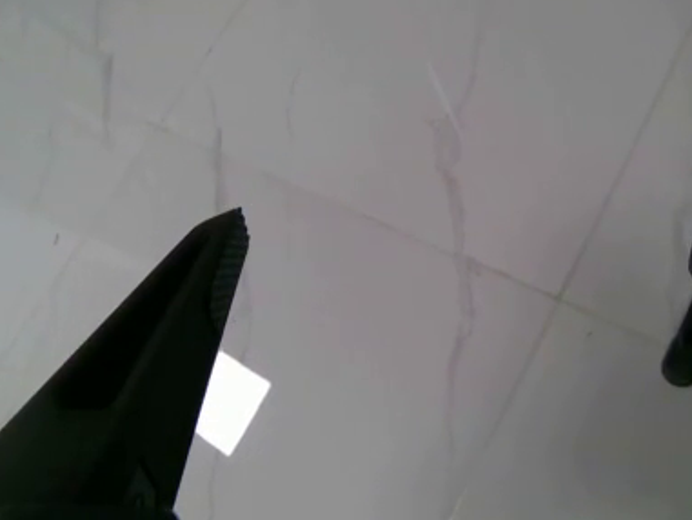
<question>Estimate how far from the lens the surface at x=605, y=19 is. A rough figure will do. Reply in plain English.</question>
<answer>Close to 80 centimetres.</answer>
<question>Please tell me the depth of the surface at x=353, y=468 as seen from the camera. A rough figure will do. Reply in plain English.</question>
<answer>Looks like 73 centimetres.</answer>
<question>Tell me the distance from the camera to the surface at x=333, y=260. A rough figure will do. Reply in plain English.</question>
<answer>That's 83 centimetres.</answer>
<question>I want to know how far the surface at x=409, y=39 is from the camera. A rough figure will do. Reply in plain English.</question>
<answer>Somewhere near 91 centimetres.</answer>
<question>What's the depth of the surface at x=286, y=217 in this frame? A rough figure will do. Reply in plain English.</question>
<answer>That's 88 centimetres.</answer>
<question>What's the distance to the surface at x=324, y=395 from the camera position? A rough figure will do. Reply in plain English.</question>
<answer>The camera is 77 centimetres from the surface at x=324, y=395.</answer>
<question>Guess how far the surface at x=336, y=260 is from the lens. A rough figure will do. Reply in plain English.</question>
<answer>The camera is 83 centimetres from the surface at x=336, y=260.</answer>
